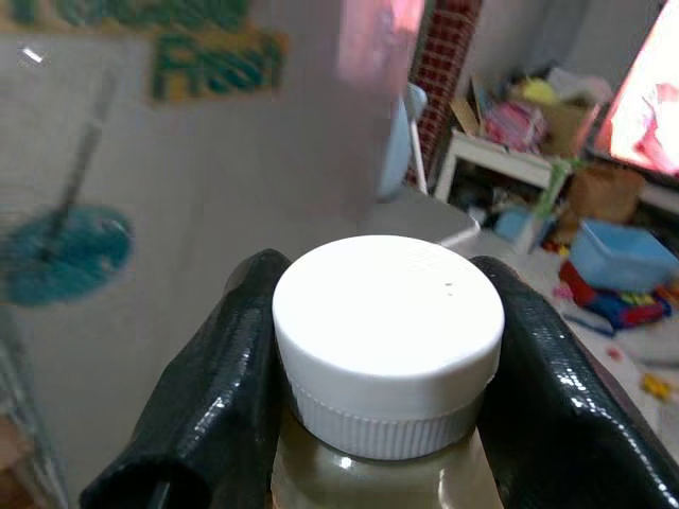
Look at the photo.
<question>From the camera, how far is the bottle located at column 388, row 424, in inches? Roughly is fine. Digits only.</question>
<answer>2</answer>
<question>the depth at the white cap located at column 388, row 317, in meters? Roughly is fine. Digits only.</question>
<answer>0.06</answer>
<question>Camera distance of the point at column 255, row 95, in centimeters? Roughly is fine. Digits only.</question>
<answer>34</answer>
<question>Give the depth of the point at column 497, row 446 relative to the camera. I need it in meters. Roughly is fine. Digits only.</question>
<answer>0.07</answer>
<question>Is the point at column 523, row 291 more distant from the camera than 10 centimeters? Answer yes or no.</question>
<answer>No.</answer>
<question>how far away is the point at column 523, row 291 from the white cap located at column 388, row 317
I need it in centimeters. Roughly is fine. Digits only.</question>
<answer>3</answer>
